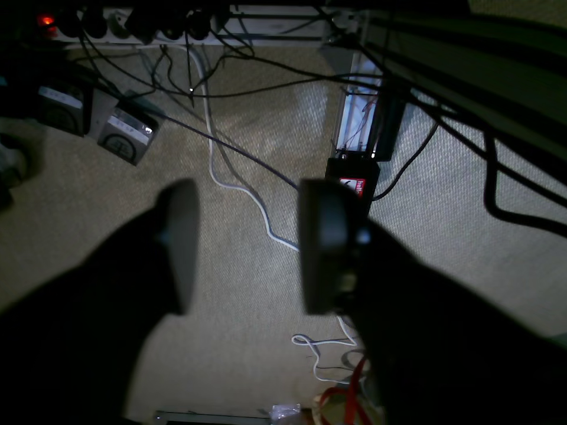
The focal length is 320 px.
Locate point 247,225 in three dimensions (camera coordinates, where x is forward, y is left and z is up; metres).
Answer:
(0.510, 0.058, -0.020)

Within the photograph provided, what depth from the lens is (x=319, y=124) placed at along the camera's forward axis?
42.8 cm

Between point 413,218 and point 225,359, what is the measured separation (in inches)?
19.90

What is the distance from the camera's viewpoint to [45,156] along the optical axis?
1.444 feet

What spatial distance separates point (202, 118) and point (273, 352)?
51.3cm

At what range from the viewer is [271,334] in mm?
658

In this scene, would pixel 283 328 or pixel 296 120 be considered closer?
pixel 296 120

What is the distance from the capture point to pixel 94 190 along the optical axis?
0.473 meters

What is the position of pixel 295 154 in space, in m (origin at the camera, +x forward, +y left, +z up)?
(0.450, -0.015, 0.081)

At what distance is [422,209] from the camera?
0.505 meters

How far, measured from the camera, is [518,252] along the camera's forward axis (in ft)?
1.783

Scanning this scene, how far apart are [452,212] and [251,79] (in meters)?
0.353

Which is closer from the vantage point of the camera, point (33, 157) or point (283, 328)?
point (33, 157)

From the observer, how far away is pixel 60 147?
432 millimetres

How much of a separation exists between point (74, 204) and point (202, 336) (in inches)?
14.63

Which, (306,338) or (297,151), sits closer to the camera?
(297,151)

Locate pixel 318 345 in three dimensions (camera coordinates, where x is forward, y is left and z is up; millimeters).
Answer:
(679, -72, -280)

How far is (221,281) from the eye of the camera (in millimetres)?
580

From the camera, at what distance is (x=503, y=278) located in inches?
22.66

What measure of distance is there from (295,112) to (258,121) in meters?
0.050

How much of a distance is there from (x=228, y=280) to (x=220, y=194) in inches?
6.99
